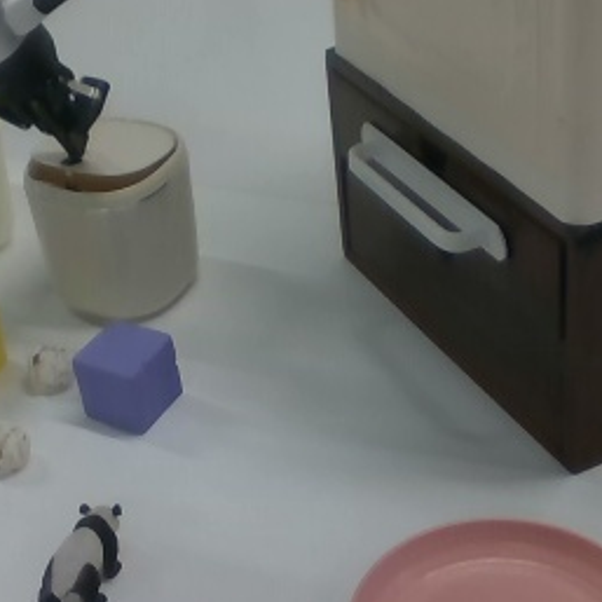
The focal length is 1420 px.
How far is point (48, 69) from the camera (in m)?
1.078
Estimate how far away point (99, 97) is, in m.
1.108
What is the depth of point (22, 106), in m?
1.131
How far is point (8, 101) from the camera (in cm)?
108.0
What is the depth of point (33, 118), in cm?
114.6
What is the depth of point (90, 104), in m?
1.106
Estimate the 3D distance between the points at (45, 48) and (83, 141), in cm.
13.1
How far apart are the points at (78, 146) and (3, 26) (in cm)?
20.0
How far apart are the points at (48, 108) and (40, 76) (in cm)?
5.0
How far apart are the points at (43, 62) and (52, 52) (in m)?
0.016
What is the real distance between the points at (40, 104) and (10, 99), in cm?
3.7
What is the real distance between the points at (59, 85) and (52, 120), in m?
0.048
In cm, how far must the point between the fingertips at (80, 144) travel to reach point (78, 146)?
1.5
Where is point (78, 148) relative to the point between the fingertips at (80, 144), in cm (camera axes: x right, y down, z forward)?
-0.1, 0.5, -1.4
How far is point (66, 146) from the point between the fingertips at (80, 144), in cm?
2.1
